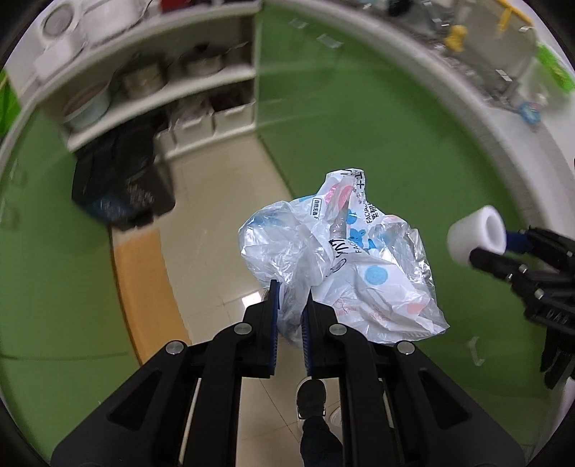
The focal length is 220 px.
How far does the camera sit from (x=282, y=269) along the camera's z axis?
4.38 inches

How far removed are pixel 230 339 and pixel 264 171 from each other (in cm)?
108.1

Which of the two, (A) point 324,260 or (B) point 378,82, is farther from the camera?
(B) point 378,82

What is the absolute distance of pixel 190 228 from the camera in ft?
3.063

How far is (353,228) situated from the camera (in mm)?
135

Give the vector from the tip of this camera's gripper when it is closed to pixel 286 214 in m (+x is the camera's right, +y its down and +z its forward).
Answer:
(0.000, -0.047, 0.008)

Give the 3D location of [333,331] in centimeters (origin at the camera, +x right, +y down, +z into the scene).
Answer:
(1.7, 3.6, 7.4)

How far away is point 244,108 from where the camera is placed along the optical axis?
0.968m

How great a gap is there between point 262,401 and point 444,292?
762 millimetres

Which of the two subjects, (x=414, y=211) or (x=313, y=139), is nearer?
(x=414, y=211)

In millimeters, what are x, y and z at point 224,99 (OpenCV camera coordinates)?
(-340, -725, 1006)

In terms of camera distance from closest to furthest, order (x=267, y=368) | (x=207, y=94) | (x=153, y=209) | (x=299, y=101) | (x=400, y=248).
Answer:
(x=267, y=368)
(x=400, y=248)
(x=299, y=101)
(x=153, y=209)
(x=207, y=94)

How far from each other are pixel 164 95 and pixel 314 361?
1.044m

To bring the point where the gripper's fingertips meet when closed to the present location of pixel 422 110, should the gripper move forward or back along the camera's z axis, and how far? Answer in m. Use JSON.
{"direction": "forward", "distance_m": 0.121}

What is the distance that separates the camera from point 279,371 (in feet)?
2.421

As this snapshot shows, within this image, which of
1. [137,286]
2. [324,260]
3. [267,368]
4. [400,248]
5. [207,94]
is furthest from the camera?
[207,94]

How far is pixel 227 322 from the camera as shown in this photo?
0.799m

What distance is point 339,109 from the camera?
44.4 cm

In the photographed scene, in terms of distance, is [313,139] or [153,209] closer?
[313,139]

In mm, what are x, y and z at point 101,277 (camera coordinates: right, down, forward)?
(-772, 185, 662)

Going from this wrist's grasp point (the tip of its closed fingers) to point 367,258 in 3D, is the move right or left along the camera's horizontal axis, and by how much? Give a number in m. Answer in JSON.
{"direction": "right", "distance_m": 0.048}

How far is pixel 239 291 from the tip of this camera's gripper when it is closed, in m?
0.773

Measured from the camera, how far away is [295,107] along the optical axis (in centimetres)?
63.3

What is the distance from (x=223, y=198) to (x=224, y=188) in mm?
58

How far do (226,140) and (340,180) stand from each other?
1.118m

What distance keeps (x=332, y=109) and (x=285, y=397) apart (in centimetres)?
98.8

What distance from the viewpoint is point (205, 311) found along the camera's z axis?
80.4 cm
